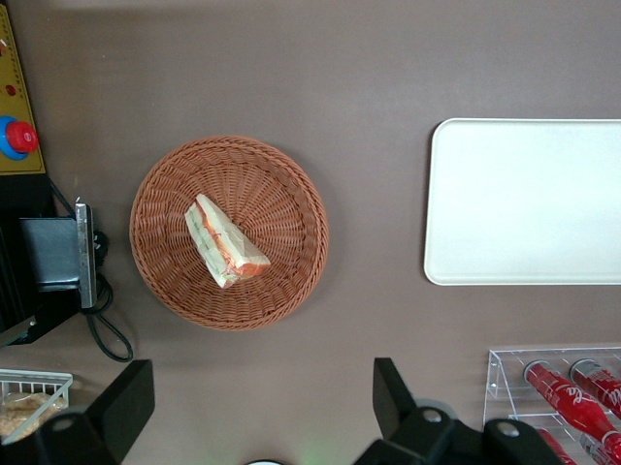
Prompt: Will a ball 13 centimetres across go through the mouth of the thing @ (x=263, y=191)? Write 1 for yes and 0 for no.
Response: 1

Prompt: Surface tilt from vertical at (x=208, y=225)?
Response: 46°.

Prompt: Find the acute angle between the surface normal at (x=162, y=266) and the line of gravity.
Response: 61°.

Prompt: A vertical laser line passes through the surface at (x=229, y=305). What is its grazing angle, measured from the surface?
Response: 46°.

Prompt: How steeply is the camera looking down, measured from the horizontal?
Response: 79°.

